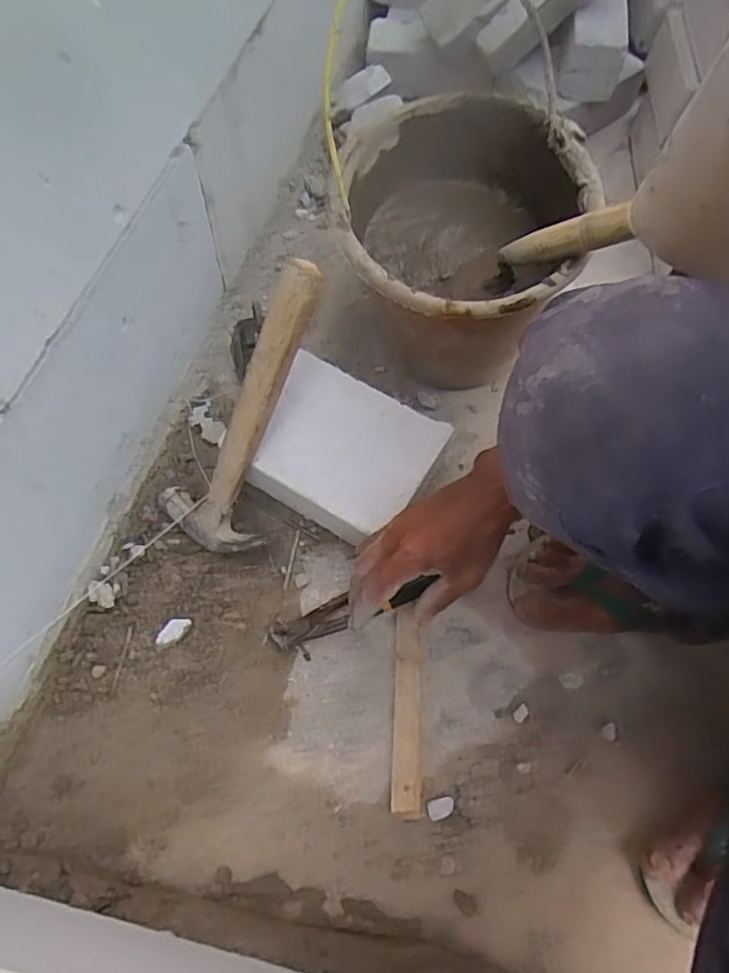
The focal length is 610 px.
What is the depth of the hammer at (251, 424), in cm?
56.6
